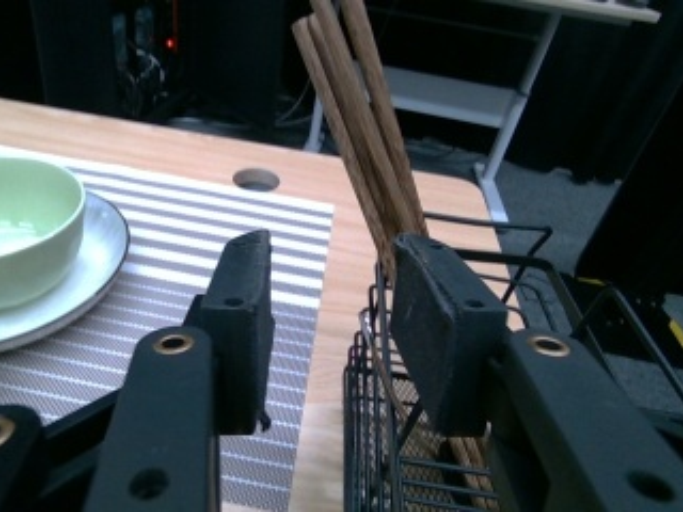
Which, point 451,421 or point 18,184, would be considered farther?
point 18,184

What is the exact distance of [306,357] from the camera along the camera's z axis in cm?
31.6

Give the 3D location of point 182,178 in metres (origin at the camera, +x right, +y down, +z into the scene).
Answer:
(-0.165, -0.081, 0.466)

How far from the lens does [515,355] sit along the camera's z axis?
0.071 meters

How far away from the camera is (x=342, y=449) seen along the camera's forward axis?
26.9cm

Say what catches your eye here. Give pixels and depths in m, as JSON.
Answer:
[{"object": "chopsticks", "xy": [361, 118], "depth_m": 0.182}]

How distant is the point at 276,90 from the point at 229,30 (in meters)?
0.321

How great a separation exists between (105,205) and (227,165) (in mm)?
168

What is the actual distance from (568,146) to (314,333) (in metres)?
2.119

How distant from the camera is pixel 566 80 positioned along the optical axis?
195.6 cm

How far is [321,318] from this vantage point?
13.66 inches

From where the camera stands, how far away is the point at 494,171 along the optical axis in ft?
6.352

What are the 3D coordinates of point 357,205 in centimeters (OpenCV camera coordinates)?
(1.5, -5.1, 48.0)

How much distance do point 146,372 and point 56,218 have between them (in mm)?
321

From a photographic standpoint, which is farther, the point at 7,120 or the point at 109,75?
the point at 109,75

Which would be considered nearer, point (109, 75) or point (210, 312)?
point (210, 312)

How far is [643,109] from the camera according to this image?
6.559ft

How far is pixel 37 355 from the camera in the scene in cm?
27.6
